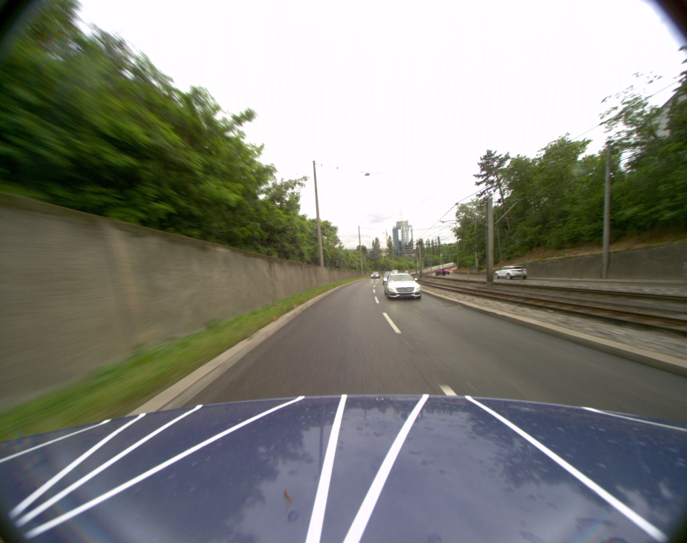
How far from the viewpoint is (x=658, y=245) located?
17.7 m

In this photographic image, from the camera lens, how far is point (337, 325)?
7.74 meters

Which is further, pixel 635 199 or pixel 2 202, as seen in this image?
pixel 635 199

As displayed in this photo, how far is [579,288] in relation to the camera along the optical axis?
46.1ft

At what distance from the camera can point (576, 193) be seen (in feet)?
93.3

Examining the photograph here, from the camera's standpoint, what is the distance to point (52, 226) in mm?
3137

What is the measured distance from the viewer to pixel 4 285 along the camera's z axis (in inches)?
103

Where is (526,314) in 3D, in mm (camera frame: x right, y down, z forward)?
(5889, 1315, 7810)

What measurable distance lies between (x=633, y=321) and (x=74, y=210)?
15.2m

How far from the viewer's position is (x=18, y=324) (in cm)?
267

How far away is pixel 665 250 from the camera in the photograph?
56.5ft

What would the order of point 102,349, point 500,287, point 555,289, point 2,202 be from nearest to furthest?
point 102,349, point 2,202, point 555,289, point 500,287

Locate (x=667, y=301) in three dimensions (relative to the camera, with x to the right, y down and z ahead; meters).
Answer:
(11.24, 0.95, 8.41)

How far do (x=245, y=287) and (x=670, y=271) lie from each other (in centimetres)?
2765

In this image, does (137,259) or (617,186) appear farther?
(617,186)

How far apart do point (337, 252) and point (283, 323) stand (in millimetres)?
29531

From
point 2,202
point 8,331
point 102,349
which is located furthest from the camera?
point 2,202

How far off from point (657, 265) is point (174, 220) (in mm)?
30054

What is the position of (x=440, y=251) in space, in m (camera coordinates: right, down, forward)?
(30.00, -7.07, 75.60)

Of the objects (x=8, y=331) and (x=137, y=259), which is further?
(x=137, y=259)

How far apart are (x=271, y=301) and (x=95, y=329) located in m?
7.09

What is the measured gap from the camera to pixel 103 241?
3.79m

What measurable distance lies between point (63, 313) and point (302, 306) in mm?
8302
